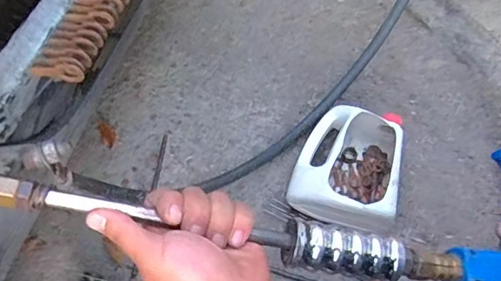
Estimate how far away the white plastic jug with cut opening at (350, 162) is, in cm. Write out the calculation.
Edges: (361, 108), (332, 223)
Real size ≈ 21.6 cm
Size in pixels = √((361 − 332)² + (223 − 108)²) = 119 px
Focal length ≈ 450 px
Depth = focal length × real size ÷ size in pixels = 450 × 21.6 ÷ 119 = 81.7 cm
